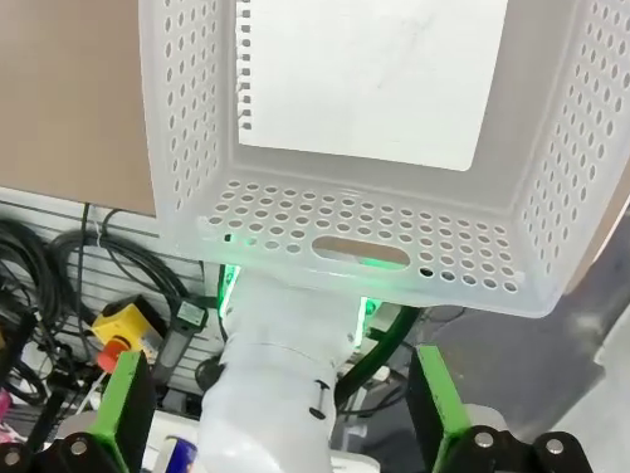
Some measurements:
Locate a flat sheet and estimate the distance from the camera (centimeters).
column 375, row 48, 22.8 cm

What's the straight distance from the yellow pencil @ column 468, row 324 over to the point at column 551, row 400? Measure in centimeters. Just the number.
yellow pencil not visible

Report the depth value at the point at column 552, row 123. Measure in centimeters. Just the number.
22.9

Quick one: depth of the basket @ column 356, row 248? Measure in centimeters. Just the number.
25.1

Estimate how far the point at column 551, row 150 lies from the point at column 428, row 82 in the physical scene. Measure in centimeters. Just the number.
7.9

